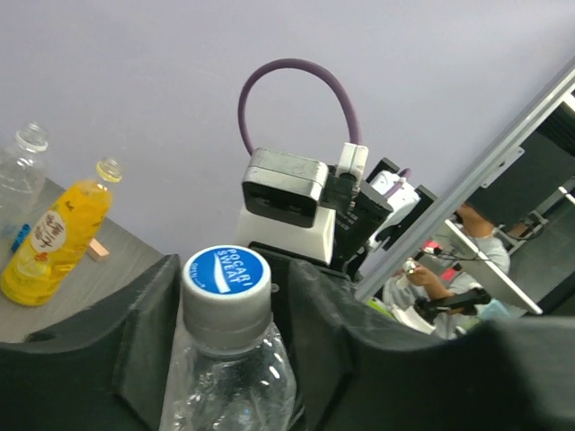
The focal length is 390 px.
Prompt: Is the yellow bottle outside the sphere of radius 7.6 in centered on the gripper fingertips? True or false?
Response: True.

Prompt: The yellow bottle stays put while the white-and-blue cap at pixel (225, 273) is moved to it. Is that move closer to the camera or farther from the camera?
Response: farther

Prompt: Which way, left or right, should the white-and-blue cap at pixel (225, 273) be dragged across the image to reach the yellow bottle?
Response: left

